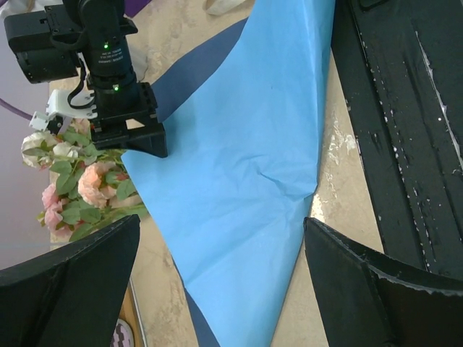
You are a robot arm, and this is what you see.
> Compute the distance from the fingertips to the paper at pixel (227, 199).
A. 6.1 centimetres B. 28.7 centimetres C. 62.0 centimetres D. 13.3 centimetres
B. 28.7 centimetres
